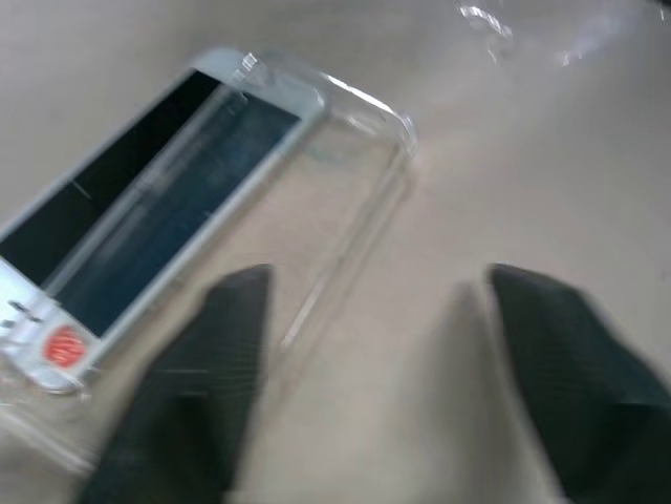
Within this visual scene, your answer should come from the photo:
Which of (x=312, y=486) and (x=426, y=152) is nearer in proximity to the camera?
(x=312, y=486)

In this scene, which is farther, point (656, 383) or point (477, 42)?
point (477, 42)

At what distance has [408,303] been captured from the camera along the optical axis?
0.338ft

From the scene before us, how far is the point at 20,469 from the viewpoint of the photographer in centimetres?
8.9

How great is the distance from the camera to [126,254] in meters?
0.111

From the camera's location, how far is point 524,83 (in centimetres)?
13.3

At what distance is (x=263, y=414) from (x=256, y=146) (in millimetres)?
76

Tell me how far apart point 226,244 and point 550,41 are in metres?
0.128

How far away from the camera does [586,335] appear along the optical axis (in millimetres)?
70

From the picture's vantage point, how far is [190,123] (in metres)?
0.130

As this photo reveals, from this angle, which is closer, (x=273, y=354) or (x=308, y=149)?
(x=273, y=354)

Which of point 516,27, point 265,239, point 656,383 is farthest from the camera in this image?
point 516,27

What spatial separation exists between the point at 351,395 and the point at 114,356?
2.27 inches

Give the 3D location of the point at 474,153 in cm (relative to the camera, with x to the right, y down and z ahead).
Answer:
(4.1, -2.9, 12.2)

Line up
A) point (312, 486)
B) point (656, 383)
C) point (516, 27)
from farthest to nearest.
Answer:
1. point (516, 27)
2. point (312, 486)
3. point (656, 383)

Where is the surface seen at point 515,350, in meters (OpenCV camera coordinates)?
(0.040, 0.021, 0.091)

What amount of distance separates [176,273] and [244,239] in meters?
0.020

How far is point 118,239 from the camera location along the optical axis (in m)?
0.113

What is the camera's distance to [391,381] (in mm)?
95

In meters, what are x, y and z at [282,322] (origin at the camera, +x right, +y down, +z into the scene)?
(-0.013, 0.017, 0.102)

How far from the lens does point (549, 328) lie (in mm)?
76

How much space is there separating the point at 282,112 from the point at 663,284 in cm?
11.4

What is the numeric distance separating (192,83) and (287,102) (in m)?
0.035
